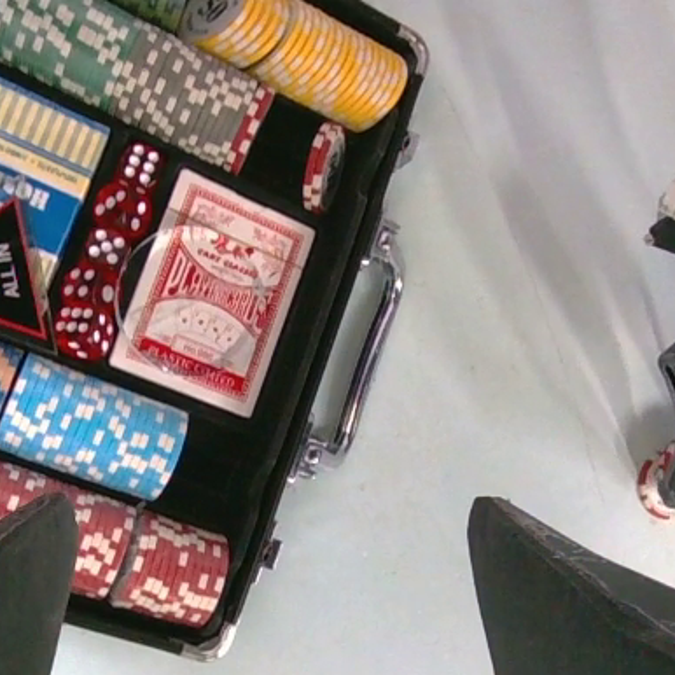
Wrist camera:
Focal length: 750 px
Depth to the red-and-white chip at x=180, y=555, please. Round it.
30 centimeters

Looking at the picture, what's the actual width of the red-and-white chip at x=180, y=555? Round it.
4 centimeters

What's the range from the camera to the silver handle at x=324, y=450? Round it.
34 centimeters

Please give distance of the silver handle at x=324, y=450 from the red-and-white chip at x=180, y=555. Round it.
8 centimeters

